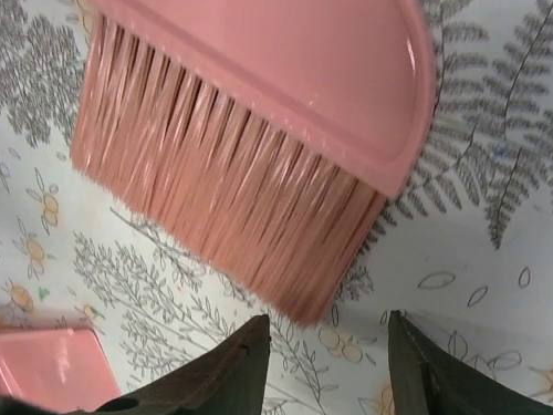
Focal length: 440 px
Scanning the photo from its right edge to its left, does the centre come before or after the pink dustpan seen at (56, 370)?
before
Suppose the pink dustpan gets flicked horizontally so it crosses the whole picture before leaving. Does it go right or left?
right
